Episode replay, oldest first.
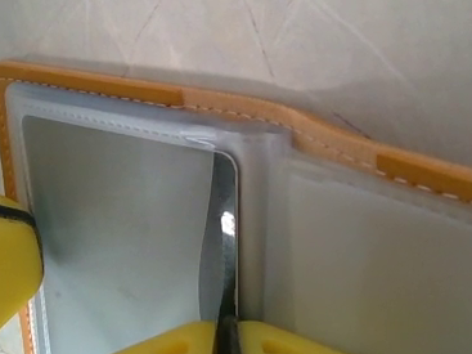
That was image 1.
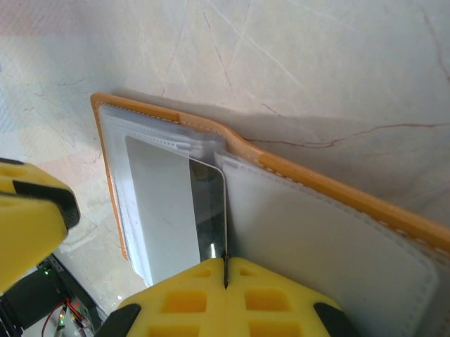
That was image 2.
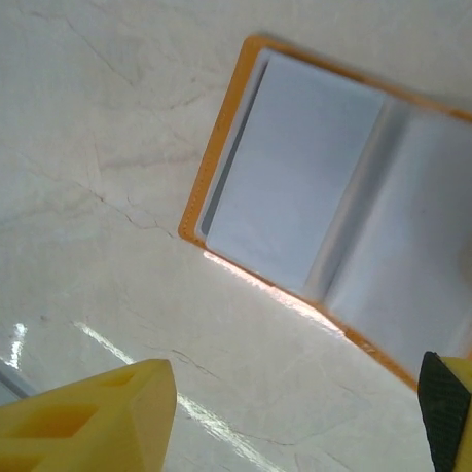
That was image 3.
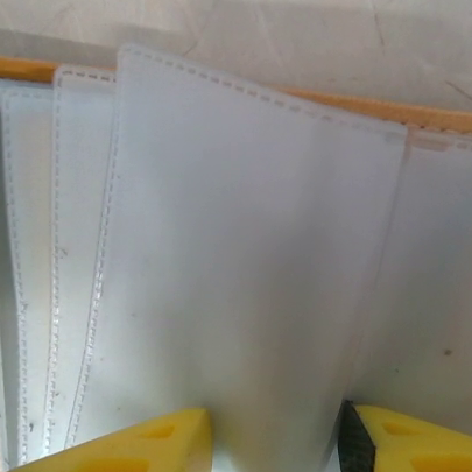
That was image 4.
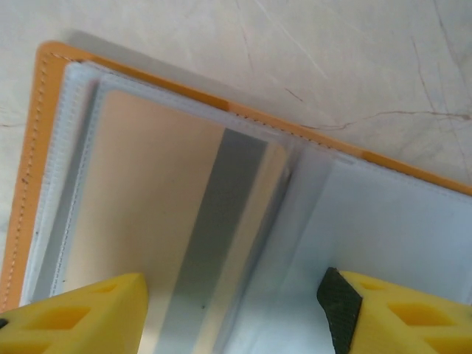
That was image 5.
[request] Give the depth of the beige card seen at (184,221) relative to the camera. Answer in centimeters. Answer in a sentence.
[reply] Measured from the camera, the beige card seen at (184,221) is 9.4 centimeters away.
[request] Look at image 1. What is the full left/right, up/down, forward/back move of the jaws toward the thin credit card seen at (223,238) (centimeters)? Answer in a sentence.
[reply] The hand-frame displacement from the fingertips to the thin credit card seen at (223,238) is 0.0 centimeters left, 2.0 centimeters up and 0.5 centimeters forward.
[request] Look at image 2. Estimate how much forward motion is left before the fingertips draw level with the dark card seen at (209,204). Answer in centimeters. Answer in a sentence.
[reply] Measured along the approach axis, the fingertips are short of the dark card seen at (209,204) by 0.7 centimeters.
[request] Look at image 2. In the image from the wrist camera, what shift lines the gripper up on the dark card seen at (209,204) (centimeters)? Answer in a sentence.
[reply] You point straight at the dark card seen at (209,204) after moving 0.6 centimeters left and 2.3 centimeters up.
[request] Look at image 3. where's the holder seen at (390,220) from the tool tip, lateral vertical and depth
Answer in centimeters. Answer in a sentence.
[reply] Relative to the jaws and in their own frame, the holder seen at (390,220) is 3.8 centimeters right, 0.2 centimeters up and 8.2 centimeters forward.
